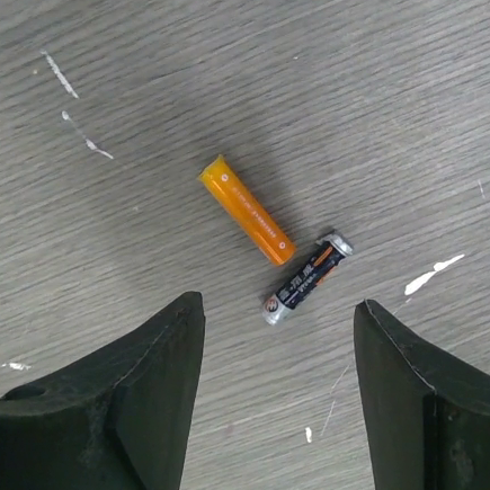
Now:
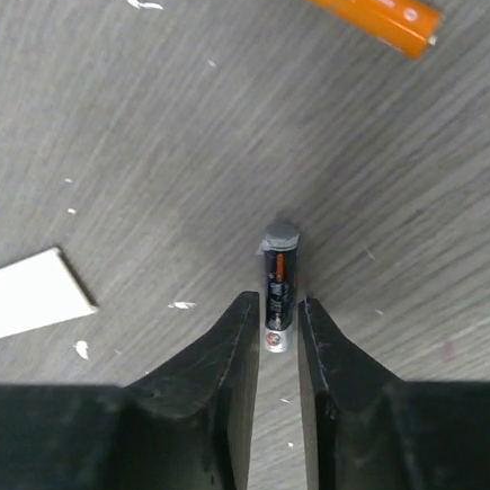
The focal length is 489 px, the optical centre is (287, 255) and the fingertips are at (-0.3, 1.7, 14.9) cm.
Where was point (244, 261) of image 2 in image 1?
[99, 344]
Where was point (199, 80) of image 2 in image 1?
[122, 214]
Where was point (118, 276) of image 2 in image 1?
out of view
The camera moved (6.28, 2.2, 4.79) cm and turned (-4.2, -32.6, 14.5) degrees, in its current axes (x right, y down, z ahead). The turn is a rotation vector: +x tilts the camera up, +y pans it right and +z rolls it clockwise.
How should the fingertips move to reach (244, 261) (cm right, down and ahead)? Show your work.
In image 1: (99, 344)
Lens distortion: small
With the camera's turn undone = (99, 344) rotated by (4.2, 32.6, -14.5) degrees = (407, 311)
Parallax in x = 407 - 244 = 163 px
Pixels from centre = 407 - 287 = 120 px
Depth = (focal length · move right - pixels from centre · move ahead) / parallax = (489 · 6.28 - 120 · 4.79) / 163 = (3070.92 - 574.8) / 163 = 2496.12 / 163 = 15.3 cm
Right of the camera = (x - centre x) · depth / focal length = (244 - 287) · 15.3 / 489 = -1.3 cm
Down from the camera = (y - centre y) · depth / focal length = (261 - 255) · 15.3 / 489 = 0.2 cm
Offset = (right, down, depth) - fingertips = (-1.3, 0.2, 15.3) - (-0.3, 1.7, 14.9) = (-1.0, -1.5, 0.4) cm
Between the fingers? maybe
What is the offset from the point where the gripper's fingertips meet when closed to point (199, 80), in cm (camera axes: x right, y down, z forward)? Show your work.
In image 1: (122, 214)
Lens distortion: small
With the camera's turn undone = (122, 214) rotated by (4.2, 32.6, -14.5) degrees = (396, 185)
Parallax in x = 396 - 199 = 197 px
Pixels from centre = 396 - 287 = 109 px
Depth = (focal length · move right - pixels from centre · move ahead) / parallax = (489 · 6.28 - 109 · 4.79) / 197 = (3070.92 - 522.11) / 197 = 2548.81 / 197 = 12.9 cm
Right of the camera = (x - centre x) · depth / focal length = (199 - 287) · 12.9 / 489 = -2.3 cm
Down from the camera = (y - centre y) · depth / focal length = (80 - 255) · 12.9 / 489 = -4.6 cm
Offset = (right, down, depth) - fingertips = (-2.3, -4.6, 12.9) - (-0.3, 1.7, 14.9) = (-2.0, -6.3, -2.0) cm
Between the fingers? no
